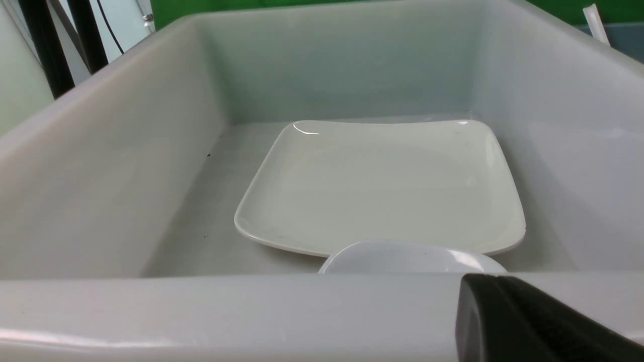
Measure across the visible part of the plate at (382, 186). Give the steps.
Actual size ≈ 25.4 cm
Opposite edges: (248, 188), (516, 188)
Size in the image = 516 - 248 = 268 px
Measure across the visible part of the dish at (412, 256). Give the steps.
Actual size ≈ 10.8 cm
Opposite edges: (329, 257), (489, 257)
Size in the image = 489 - 329 = 160 px
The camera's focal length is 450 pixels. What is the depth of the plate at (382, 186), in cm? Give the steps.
Distance = focal length * actual size / size in the image = 450 * 25.4 / 268 = 42.6 cm
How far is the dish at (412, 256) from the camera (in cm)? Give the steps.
Distance = focal length * actual size / size in the image = 450 * 10.8 / 160 = 30.4 cm
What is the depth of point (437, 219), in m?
0.41
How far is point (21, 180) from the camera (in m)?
0.26
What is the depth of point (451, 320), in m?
0.14
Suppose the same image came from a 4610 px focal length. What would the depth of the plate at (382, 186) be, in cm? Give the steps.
Distance = focal length * actual size / size in the image = 4610 * 25.4 / 268 = 436.9 cm
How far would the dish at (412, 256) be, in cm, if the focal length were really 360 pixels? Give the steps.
Distance = focal length * actual size / size in the image = 360 * 10.8 / 160 = 24.3 cm
